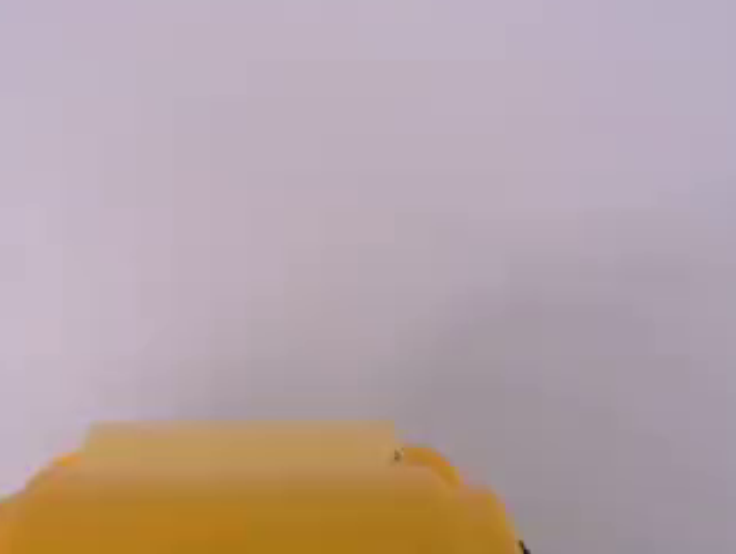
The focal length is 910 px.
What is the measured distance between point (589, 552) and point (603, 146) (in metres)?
0.079

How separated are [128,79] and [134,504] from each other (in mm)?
118

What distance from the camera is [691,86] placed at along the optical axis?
0.637 ft

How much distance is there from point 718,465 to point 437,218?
0.072m

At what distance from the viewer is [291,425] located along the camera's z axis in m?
0.166

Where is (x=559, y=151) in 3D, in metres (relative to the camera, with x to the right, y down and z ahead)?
(0.037, -0.025, 0.187)

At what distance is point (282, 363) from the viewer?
0.171 metres

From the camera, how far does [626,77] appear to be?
0.192 metres

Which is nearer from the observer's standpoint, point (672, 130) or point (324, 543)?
point (324, 543)

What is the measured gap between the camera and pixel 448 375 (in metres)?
0.176

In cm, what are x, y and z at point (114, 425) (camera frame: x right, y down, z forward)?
(-4.4, 2.6, 15.2)

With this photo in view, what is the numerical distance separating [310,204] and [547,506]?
0.073 m

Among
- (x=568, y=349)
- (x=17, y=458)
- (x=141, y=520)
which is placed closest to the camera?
(x=141, y=520)

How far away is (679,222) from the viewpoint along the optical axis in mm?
189

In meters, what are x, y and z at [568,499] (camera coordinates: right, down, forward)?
(0.037, 0.042, 0.176)

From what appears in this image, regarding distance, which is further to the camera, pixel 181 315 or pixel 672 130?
pixel 672 130

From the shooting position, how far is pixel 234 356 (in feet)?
0.557

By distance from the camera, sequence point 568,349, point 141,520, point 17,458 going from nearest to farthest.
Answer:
point 141,520, point 17,458, point 568,349

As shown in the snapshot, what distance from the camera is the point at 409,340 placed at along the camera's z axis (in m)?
0.176

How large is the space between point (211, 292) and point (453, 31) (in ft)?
0.237

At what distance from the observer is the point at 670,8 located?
0.196m

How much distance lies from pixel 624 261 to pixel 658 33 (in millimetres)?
49

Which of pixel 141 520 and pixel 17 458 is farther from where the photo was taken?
pixel 17 458
